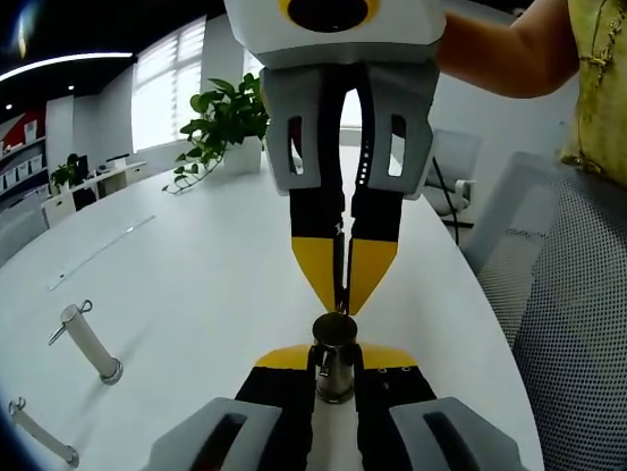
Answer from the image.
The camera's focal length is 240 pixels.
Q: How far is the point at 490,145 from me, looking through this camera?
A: Looks like 167.8 cm.
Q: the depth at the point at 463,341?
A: The camera is 14.8 cm from the point at 463,341.
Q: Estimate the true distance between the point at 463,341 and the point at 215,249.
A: About 29.8 cm apart.
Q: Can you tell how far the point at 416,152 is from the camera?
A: Its depth is about 9.6 cm.
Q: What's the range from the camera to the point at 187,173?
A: Its depth is about 59.1 cm.
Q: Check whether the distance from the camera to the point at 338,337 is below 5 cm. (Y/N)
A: N
